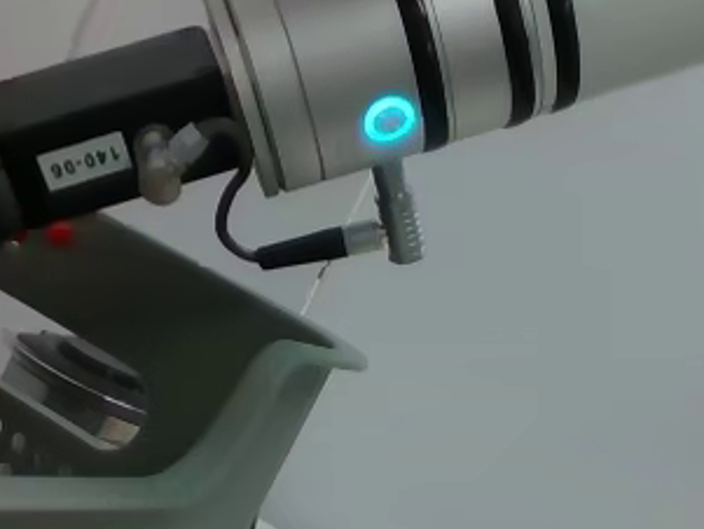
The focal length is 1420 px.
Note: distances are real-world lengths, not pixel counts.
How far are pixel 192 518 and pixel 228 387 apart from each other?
0.257ft

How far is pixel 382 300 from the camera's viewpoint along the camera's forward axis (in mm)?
985

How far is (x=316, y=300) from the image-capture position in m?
1.003

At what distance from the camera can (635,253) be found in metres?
0.928

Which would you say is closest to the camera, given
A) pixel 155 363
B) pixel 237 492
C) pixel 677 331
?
pixel 237 492

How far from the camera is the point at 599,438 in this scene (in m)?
0.916

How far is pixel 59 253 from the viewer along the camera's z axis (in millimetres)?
439

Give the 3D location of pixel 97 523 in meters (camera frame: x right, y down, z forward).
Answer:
(-0.051, 0.052, 0.282)

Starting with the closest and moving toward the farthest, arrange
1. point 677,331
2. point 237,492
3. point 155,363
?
point 237,492 → point 155,363 → point 677,331

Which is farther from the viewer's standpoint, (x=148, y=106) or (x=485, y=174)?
(x=485, y=174)

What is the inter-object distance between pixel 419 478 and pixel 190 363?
56.6 cm

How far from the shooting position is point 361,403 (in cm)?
97.9

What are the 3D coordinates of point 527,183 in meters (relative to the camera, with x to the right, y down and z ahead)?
(0.118, -0.054, 0.961)

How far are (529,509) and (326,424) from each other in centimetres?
15.6

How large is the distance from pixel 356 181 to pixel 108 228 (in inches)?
22.59

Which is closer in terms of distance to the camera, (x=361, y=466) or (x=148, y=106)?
(x=148, y=106)

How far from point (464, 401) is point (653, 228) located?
6.63 inches

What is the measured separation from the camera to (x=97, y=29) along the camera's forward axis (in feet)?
2.169

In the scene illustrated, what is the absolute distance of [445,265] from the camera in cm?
97.3

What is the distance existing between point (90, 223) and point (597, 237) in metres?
0.556

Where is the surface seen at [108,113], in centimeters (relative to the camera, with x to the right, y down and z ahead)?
(-6.2, -3.8, 36.8)

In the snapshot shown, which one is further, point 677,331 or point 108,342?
point 677,331

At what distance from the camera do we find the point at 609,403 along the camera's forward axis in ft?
3.011
